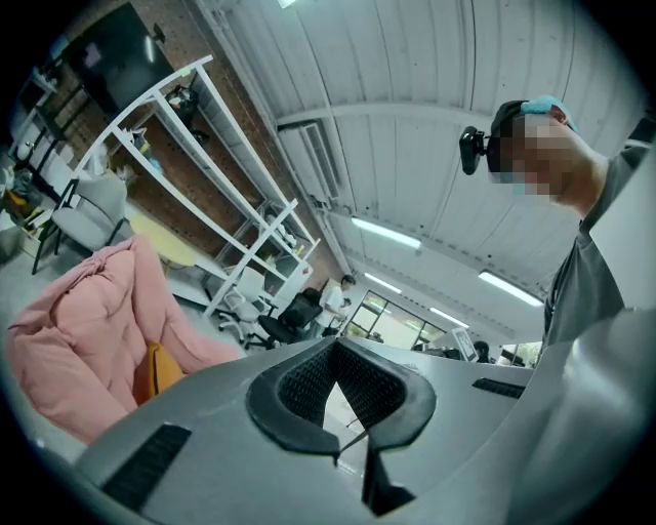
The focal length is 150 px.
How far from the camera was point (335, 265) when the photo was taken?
5.796 metres

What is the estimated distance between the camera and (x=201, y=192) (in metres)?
1.641

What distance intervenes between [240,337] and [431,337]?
21.024 ft

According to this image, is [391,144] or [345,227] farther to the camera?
[345,227]

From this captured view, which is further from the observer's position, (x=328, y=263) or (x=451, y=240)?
(x=328, y=263)

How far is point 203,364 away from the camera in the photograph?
0.504m

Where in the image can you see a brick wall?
(195, 169)

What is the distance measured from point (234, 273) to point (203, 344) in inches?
60.31

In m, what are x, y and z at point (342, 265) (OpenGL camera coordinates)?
(0.392, -0.103, -5.818)

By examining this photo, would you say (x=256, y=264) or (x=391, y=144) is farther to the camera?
(x=256, y=264)

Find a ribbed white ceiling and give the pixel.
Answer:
[410,123]

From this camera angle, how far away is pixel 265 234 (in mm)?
2068

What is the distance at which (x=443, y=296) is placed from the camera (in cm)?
375.5

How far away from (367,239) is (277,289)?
8.191 ft

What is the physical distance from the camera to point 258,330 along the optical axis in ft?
8.234

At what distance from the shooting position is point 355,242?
4511 millimetres

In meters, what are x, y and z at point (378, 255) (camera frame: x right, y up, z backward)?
(1.317, 0.186, -4.309)

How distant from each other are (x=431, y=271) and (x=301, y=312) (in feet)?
9.909

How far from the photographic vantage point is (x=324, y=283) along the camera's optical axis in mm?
5655
